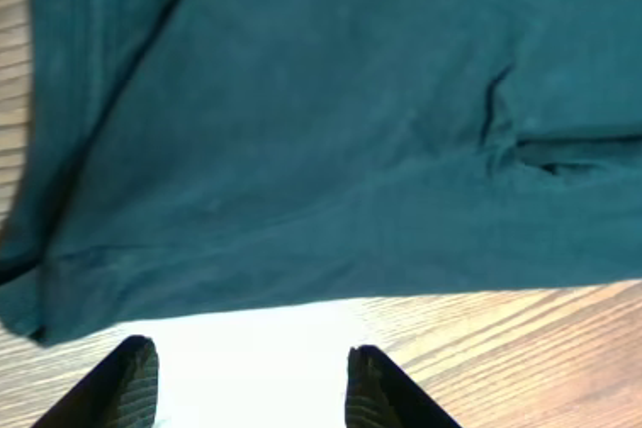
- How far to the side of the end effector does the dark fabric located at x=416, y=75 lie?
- 6.6 centimetres to the right
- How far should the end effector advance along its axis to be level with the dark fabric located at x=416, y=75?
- roughly 14.6 centimetres
